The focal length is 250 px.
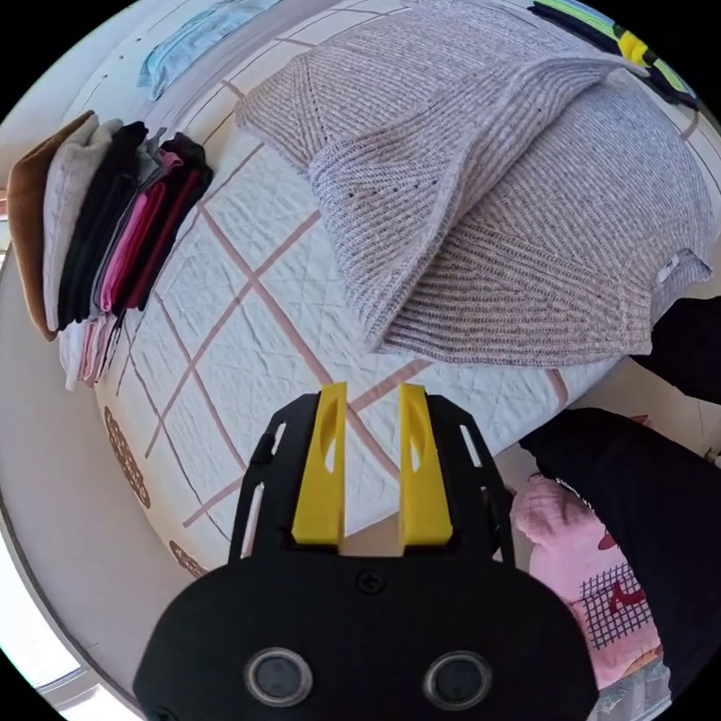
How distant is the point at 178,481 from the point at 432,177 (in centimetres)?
71.9

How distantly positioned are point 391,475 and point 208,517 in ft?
1.500

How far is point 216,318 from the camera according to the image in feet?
1.163

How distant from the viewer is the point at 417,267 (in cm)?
17.1

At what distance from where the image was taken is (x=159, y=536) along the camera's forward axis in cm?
62.3

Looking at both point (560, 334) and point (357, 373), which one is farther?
point (357, 373)

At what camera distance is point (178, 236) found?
387 millimetres

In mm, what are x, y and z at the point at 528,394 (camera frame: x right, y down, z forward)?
(173, 31, 225)

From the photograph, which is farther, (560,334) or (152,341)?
(152,341)

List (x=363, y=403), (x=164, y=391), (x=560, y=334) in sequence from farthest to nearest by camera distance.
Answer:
(x=164, y=391)
(x=363, y=403)
(x=560, y=334)

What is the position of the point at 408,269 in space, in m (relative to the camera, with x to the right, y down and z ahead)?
(0.034, -0.065, 0.173)

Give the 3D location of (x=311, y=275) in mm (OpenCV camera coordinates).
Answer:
(-58, -102, 289)

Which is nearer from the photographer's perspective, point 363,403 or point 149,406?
point 363,403

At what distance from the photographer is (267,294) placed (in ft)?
1.031

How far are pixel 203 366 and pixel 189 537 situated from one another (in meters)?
0.541

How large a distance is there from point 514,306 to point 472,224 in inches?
3.45

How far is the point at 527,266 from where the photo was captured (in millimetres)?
198

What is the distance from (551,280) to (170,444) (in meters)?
0.708

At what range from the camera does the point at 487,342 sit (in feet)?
0.710

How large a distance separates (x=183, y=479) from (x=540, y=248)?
2.374ft

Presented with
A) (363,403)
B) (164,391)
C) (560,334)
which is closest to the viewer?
(560,334)

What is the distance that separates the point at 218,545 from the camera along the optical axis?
0.438 meters

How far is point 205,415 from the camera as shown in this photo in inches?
14.99
